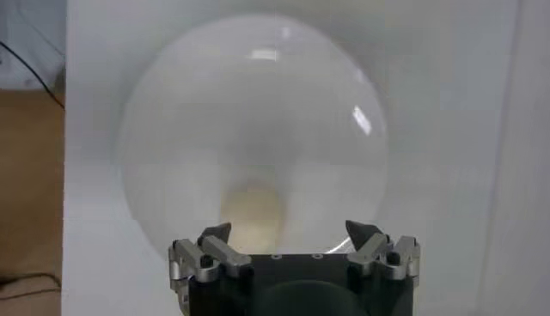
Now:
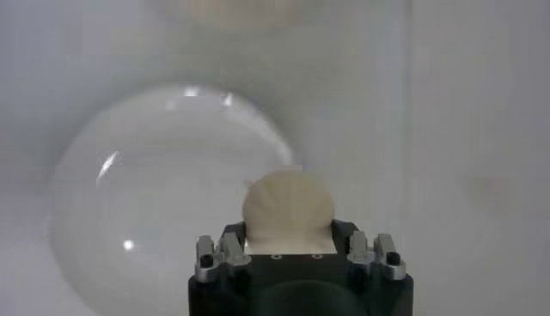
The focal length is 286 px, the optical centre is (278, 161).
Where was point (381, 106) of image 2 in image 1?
[498, 50]
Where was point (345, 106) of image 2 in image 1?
[454, 47]
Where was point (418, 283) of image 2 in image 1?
[525, 267]
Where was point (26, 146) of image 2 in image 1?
[104, 62]
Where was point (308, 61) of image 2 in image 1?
out of view
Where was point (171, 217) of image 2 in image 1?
[250, 158]
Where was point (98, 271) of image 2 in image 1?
[171, 208]
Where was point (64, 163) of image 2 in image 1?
[143, 82]
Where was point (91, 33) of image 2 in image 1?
out of view
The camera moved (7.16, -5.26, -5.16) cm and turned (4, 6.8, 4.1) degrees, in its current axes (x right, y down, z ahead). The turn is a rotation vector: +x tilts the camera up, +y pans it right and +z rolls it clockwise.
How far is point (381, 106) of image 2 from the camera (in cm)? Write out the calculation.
Match in image 1: (498, 50)
Lens distortion: small
Without the rotation = (498, 50) rotated by (-4, -6.8, -4.1) degrees = (437, 67)
Shift in x = 437 - 381 = 56 px
Pixels from centre = 437 - 278 = 159 px
Depth = (focal length * move right - pixels from centre * move ahead) / shift = (286 * 7.16 - 159 * (-5.16)) / 56 = (2047.76 - (-820.44)) / 56 = 2868.2 / 56 = 51.2 cm
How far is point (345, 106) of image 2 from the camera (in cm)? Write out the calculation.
Match in image 1: (454, 47)
Lens distortion: small
Without the rotation = (454, 47) rotated by (-4, -6.8, -4.1) degrees = (400, 66)
Shift in x = 400 - 345 = 55 px
Pixels from centre = 400 - 278 = 122 px
Depth = (focal length * move right - pixels from centre * move ahead) / shift = (286 * 7.16 - 122 * (-5.16)) / 55 = (2047.76 - (-629.52)) / 55 = 2677.28 / 55 = 48.7 cm
